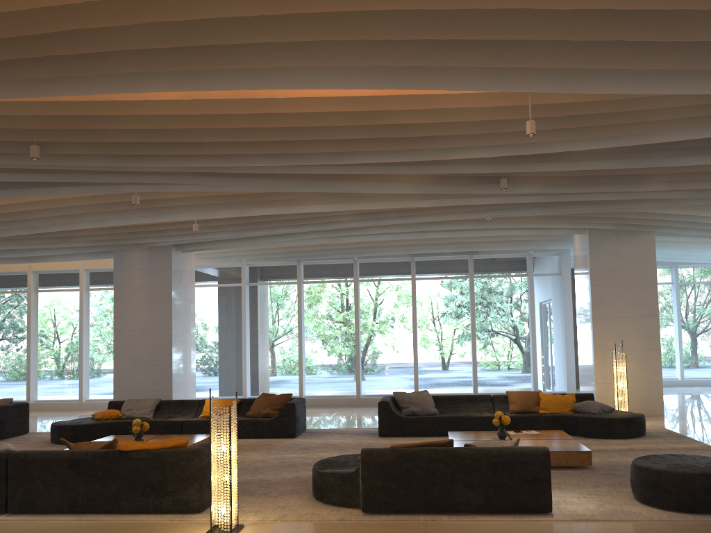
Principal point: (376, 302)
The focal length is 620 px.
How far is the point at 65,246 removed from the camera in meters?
11.9

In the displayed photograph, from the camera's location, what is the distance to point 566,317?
14.3 meters

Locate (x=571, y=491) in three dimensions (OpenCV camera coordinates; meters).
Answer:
(1.94, 1.88, 6.13)

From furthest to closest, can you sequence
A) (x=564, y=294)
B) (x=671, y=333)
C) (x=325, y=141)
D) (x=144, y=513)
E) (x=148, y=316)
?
(x=671, y=333) > (x=564, y=294) > (x=148, y=316) > (x=325, y=141) > (x=144, y=513)

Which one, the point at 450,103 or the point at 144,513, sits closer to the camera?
the point at 144,513

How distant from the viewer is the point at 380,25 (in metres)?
4.32

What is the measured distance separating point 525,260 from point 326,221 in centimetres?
608

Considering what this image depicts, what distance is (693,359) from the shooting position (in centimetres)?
1789

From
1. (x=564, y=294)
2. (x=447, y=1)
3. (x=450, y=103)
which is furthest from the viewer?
(x=564, y=294)

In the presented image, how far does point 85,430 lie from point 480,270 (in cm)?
910

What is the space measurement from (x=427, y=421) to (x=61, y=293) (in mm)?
10797

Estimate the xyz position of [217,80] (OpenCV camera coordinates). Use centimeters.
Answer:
(-122, -170, 472)

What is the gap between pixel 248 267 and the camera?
599 inches

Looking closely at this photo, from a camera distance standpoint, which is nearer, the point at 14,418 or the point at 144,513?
the point at 144,513

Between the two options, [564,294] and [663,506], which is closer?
[663,506]

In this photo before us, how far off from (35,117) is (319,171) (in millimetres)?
2934

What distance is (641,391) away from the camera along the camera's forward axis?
11.7 meters

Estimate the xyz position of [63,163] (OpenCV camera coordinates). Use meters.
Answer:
(-3.34, -1.48, 6.56)

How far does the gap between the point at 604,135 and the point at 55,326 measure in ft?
46.4

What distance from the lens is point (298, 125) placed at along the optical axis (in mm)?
6263

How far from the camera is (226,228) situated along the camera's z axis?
1104 cm

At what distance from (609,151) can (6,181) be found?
741 cm

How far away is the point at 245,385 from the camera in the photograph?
48.7 feet
